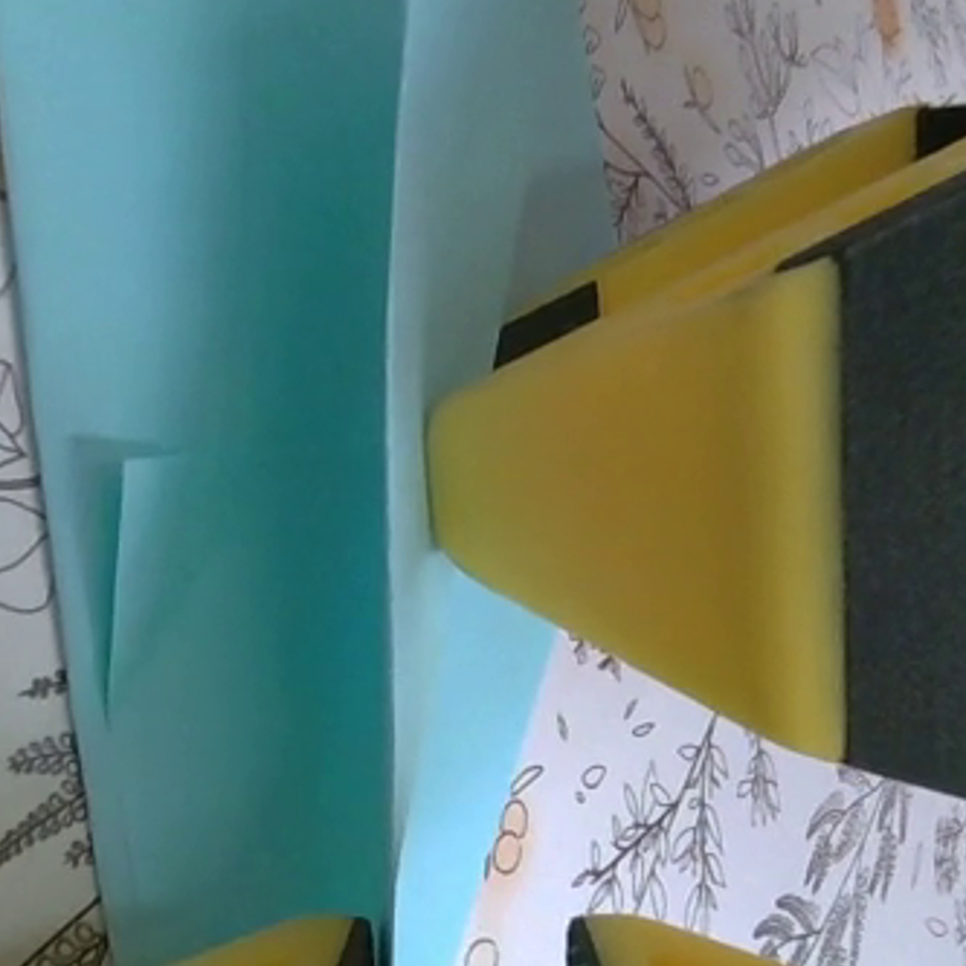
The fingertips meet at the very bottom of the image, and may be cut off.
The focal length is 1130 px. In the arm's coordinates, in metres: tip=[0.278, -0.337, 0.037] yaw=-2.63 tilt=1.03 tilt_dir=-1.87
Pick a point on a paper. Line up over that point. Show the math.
Paper: at (224, 433)
Spot straight below the gripper: (293, 939)
Gap right in the image ≈ -0.012 m
Gap up in the image ≈ 0.047 m
Image right, in the arm's axes = (cos(yaw), sin(yaw)) = (cos(-2.63), sin(-2.63)) = (-0.872, -0.490)
Image up, in the arm's axes = (-sin(yaw), cos(yaw)) = (0.490, -0.872)
Move = gap right · image right + gap up · image up = -0.012 · (-0.872, -0.490) + 0.047 · (0.490, -0.872) = (0.033, -0.035) m
New position = tip + move = (0.278, -0.337) + (0.033, -0.035) = (0.311, -0.372) m
Distance to move = √(0.033² + (-0.035)²) = 0.048 m
Already lined up (within 0.02 m)? 0.048 ≥ 0.02, so no
